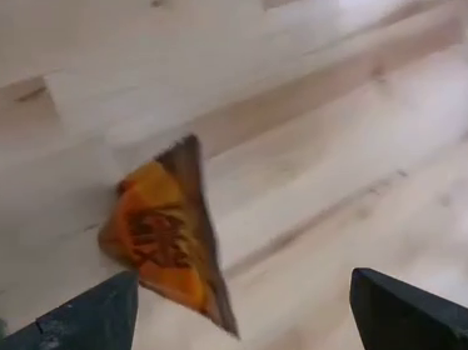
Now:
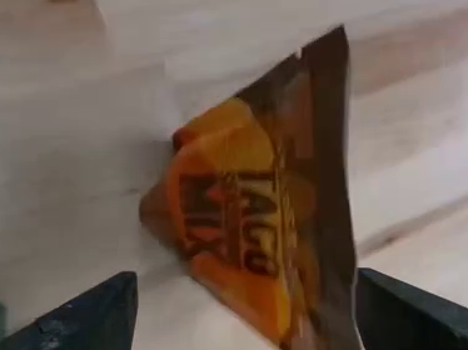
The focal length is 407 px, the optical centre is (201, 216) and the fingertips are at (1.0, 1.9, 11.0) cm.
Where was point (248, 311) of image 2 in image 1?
[180, 295]
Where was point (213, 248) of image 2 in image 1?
[152, 257]
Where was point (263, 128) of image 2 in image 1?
[172, 177]
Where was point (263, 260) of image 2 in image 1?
[185, 258]
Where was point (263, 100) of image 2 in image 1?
[169, 161]
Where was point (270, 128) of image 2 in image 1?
[176, 177]
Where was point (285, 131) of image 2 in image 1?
[182, 180]
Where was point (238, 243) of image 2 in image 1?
[167, 250]
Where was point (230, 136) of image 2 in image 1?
[155, 183]
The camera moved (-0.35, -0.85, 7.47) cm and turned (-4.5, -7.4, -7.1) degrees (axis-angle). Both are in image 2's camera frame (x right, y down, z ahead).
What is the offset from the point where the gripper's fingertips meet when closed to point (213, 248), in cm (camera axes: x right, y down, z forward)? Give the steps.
Match in image 1: (152, 257)
Lens distortion: small
With the camera's turn undone = (152, 257) rotated by (4.5, 7.4, 7.1) degrees = (202, 222)
Shift in y = 222 - 248 = -26 px
Pixels from centre = 222 - 216 = 6 px
Depth = (focal length · move down - pixels from centre · move ahead) / shift = (407 · (-0.85) - 6 · 7.47) / (-26) = (-345.95 - 44.82) / (-26) = -390.77 / (-26) = 15.0 cm
Right of the camera = (x - centre x) · depth / focal length = (213 - 201) · 15.0 / 407 = 0.4 cm
Down from the camera = (y - centre y) · depth / focal length = (248 - 216) · 15.0 / 407 = 1.2 cm
Offset = (right, down, depth) - fingertips = (0.4, 1.2, 15.0) - (1.0, 1.9, 11.0) = (-0.6, -0.7, 4.0) cm
Would the fingertips close on that exact spot? no
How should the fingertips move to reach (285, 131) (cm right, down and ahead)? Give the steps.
Match in image 1: (182, 180)
Lens distortion: small
With the camera's turn undone = (182, 180) rotated by (4.5, 7.4, 7.1) degrees = (241, 149)
Shift in x = 241 - 285 = -44 px
Pixels from centre = 241 - 201 = 40 px
Depth = (focal length · move right - pixels from centre · move ahead) / shift = (407 · (-0.35) - 40 · 7.47) / (-44) = (-142.45 - 298.8) / (-44) = -441.25 / (-44) = 10.0 cm
Right of the camera = (x - centre x) · depth / focal length = (285 - 201) · 10.0 / 407 = 2.1 cm
Down from the camera = (y - centre y) · depth / focal length = (131 - 216) · 10.0 / 407 = -2.1 cm
Offset = (right, down, depth) - fingertips = (2.1, -2.1, 10.0) - (1.0, 1.9, 11.0) = (1.1, -4.0, -1.0) cm
Would the fingertips close on that exact spot? no
